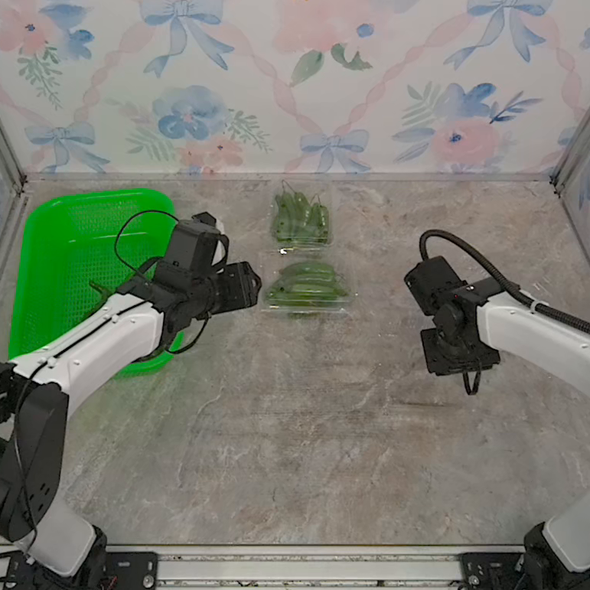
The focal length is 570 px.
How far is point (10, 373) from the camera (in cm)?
48.4
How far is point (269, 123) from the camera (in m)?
1.161
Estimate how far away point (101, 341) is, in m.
0.554
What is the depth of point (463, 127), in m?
1.172
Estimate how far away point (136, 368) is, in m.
0.565
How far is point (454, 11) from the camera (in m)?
0.984
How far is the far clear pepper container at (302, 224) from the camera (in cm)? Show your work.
Physical size ≈ 12.8 cm
Opposite edges: (269, 217), (334, 230)
Size in pixels = sqrt((334 - 269)^2 + (230 - 217)^2) = 66 px
Distance from the camera = focal length * physical size / size in pixels = 570 * 12.8 / 66 = 110.5 cm
